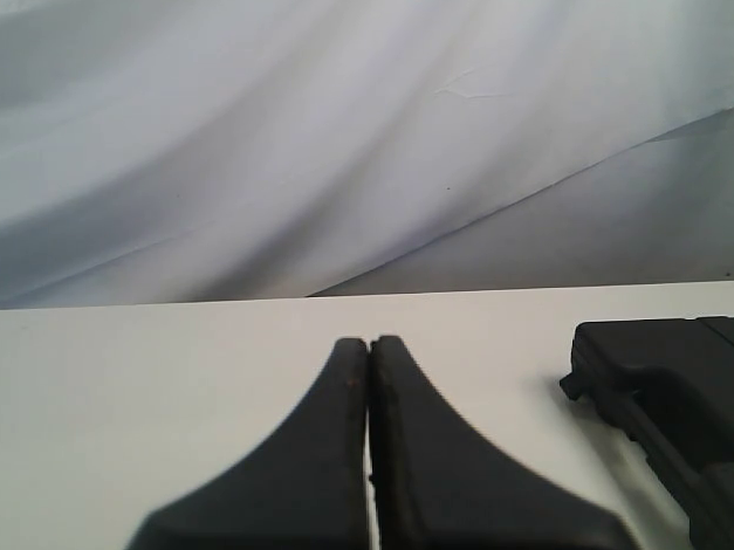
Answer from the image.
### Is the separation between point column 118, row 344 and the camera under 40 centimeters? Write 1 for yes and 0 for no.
0

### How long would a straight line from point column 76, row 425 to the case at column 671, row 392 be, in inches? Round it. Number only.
19

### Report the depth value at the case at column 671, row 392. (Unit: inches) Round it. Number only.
17

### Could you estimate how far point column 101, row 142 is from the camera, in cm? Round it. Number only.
88

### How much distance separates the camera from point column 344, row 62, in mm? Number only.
870

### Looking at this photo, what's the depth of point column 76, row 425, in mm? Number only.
503

